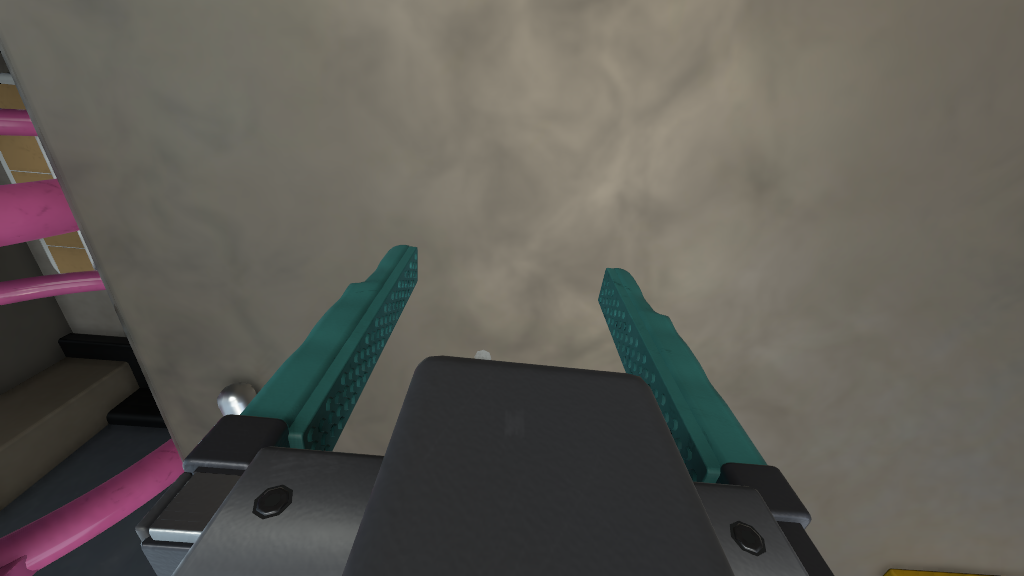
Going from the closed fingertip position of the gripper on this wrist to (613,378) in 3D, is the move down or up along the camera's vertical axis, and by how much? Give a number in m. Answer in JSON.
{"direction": "down", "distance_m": 0.018}

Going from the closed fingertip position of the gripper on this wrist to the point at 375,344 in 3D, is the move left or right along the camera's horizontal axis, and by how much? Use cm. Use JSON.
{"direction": "left", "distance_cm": 4.0}

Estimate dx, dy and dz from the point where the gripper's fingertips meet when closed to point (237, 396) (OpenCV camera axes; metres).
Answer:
(-0.228, 0.096, 0.150)

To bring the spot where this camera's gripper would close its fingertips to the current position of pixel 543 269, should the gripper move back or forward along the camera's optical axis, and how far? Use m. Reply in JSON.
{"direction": "forward", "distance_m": 0.116}

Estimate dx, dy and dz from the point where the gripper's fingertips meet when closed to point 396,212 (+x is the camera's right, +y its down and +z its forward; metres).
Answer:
(-0.080, -0.047, 0.098)

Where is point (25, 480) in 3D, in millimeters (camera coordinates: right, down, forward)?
(-1324, 524, 1041)

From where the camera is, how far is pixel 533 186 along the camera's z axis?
257 mm

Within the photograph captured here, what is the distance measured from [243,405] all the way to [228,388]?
0.02 metres

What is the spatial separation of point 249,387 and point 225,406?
0.02 metres

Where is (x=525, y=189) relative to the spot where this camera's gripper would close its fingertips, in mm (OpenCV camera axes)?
(10, -60, 90)

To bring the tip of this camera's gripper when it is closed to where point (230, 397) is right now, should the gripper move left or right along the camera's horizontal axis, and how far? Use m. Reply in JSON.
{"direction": "left", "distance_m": 0.233}

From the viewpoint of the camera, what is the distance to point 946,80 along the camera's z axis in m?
0.23

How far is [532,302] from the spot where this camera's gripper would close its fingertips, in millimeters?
131

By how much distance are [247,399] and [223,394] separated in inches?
0.70

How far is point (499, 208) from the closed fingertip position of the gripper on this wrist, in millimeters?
108

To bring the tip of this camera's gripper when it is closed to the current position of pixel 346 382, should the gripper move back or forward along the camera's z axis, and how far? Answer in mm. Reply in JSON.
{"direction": "back", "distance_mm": 75}

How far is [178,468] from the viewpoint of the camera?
49.2 centimetres

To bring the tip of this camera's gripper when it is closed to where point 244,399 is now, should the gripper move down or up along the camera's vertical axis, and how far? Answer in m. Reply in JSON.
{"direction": "down", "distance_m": 0.100}

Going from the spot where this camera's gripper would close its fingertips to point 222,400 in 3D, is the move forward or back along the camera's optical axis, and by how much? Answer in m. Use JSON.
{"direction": "forward", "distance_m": 0.148}

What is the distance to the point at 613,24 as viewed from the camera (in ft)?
0.71
